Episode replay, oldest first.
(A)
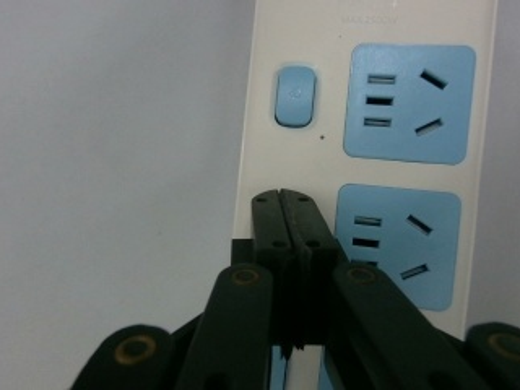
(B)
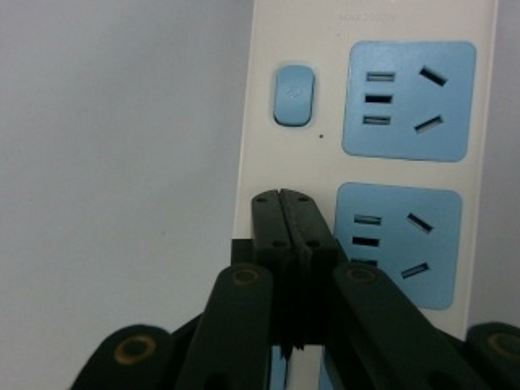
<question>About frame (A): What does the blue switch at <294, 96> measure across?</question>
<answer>1.1 cm</answer>
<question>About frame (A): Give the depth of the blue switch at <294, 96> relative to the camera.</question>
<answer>10.8 cm</answer>
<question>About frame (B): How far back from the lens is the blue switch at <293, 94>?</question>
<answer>10.8 cm</answer>
